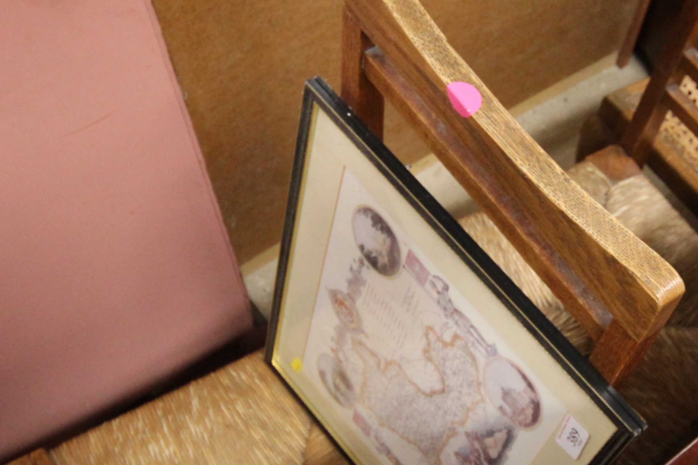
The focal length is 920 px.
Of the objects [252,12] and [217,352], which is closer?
[252,12]

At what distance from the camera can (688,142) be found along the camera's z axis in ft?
4.77

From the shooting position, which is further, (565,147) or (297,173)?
(565,147)

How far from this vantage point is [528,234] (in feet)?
2.40

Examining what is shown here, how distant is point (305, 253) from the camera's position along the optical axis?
3.44 ft

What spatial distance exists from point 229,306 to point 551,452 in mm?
651

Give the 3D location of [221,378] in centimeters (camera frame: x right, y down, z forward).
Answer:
(-16, 19, 122)

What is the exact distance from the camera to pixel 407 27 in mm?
741

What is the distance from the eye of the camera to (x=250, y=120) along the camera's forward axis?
4.62 feet

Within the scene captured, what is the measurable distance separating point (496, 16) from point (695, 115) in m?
0.46

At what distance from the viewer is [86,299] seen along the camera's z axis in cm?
116

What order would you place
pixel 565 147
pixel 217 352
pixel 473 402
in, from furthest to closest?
pixel 565 147 > pixel 217 352 > pixel 473 402

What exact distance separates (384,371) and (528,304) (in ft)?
0.97

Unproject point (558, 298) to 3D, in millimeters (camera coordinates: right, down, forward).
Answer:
(174, 54, 739)

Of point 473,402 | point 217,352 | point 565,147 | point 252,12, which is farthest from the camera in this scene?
point 565,147

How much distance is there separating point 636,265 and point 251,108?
2.84 ft

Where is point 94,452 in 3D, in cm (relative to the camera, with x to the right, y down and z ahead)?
(-29, 26, 116)

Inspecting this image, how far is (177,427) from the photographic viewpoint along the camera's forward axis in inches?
46.3

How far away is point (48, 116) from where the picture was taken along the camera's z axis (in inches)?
35.3

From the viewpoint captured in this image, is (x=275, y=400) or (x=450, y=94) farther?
(x=275, y=400)

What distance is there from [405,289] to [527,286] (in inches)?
15.4

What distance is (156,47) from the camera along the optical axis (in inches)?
35.4

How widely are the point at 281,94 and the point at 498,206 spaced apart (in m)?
0.71
